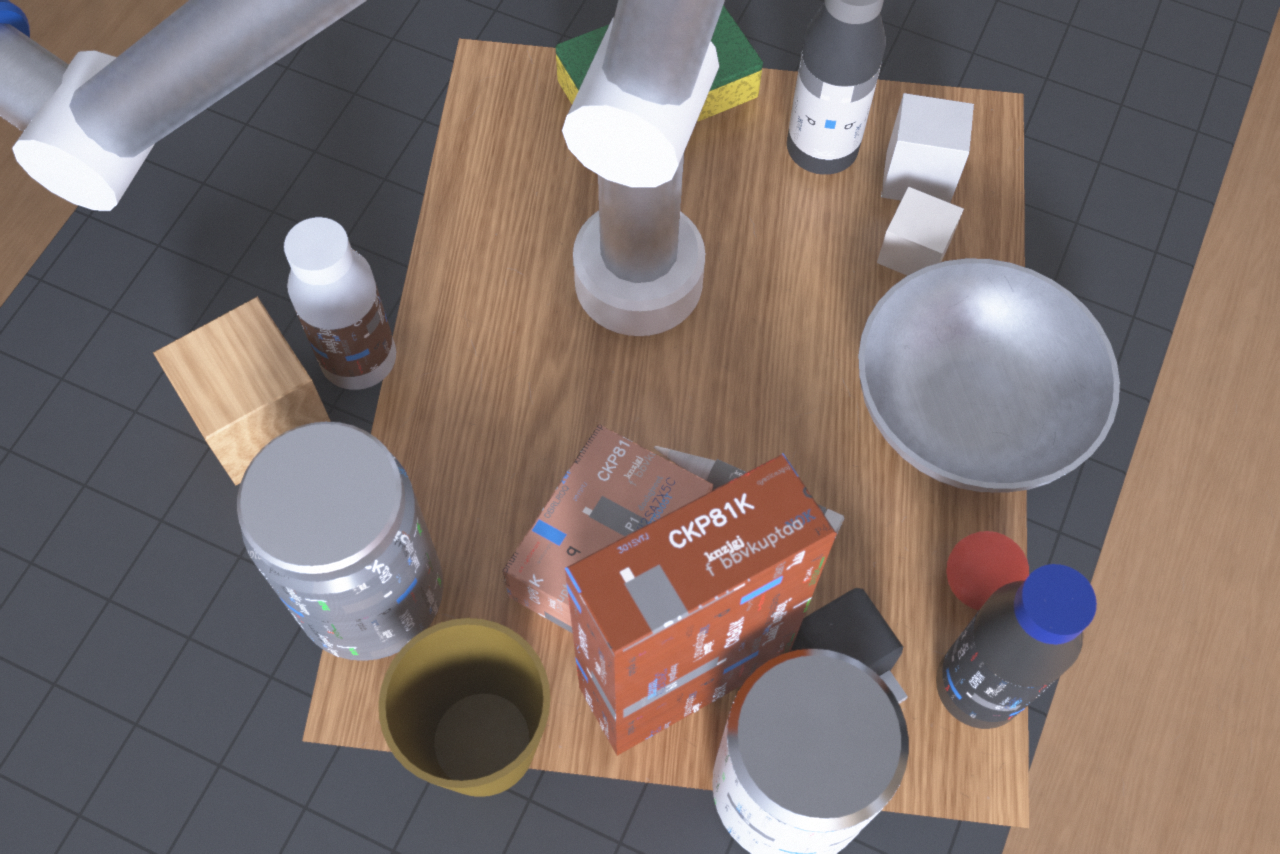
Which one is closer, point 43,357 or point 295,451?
point 295,451

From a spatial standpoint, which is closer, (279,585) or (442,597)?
(279,585)

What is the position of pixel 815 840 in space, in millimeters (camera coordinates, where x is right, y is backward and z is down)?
(72, -554, 170)

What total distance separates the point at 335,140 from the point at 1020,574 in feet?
1.522

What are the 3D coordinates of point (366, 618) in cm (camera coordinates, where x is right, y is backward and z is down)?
(-12.3, -60.8, 8.6)

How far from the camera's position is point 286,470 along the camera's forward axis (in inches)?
22.54

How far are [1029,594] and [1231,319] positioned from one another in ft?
4.839

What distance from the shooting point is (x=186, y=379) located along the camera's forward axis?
670 millimetres

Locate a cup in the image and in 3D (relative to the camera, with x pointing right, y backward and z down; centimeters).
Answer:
[465,706], at (-8.5, -65.6, 13.6)

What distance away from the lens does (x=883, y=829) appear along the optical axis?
63.7 centimetres

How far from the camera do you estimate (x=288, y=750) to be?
650 millimetres

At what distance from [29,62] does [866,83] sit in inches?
17.06

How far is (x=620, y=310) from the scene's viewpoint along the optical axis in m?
0.723

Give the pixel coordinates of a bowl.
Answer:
(988, 375)

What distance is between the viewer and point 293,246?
2.104 ft

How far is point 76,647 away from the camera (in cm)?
67.1

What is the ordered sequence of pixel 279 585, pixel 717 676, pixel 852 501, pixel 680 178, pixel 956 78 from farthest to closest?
pixel 956 78 > pixel 852 501 > pixel 680 178 > pixel 717 676 > pixel 279 585

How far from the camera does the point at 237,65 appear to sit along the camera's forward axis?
0.597 meters

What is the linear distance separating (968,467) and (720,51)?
0.941ft
